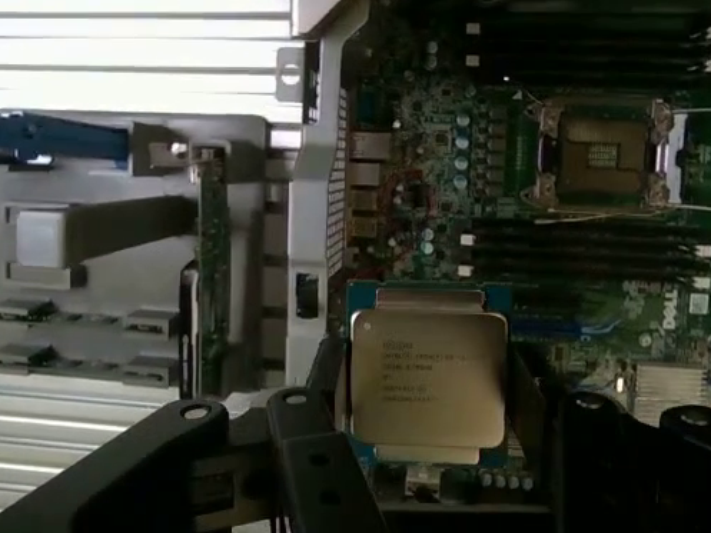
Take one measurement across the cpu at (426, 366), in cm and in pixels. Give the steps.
Physical size ≈ 4.2 cm
Edges: (425, 462), (427, 288)
Apparent size = sqrt((427 - 425)^2 + (462 - 288)^2) = 174 px
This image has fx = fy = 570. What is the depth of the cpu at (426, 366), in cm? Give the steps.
Depth = focal length * physical size / apparent size = 570 * 4.2 / 174 = 13.8 cm
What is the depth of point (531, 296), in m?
0.379
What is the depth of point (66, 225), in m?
0.280
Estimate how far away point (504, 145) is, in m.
0.370
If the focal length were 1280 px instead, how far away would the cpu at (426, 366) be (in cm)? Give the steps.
Depth = focal length * physical size / apparent size = 1280 * 4.2 / 174 = 30.9 cm
